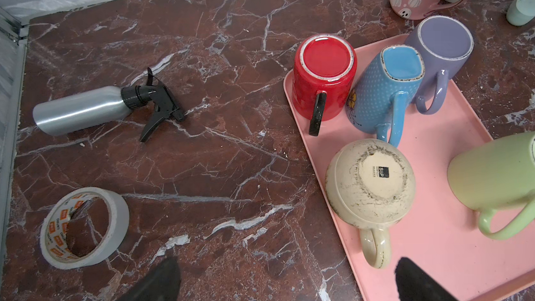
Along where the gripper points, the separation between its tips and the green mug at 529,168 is 12 cm.
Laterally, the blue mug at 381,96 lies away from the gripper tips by 12 cm right.
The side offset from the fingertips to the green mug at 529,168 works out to 25 cm right.
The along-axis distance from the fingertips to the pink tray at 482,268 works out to 12 cm.
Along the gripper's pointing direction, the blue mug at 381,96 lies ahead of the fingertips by 20 cm.
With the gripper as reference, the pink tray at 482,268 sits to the right.
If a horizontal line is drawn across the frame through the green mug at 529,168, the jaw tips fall below it.
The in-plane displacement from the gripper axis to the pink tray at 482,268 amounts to 25 cm right and 16 cm down.
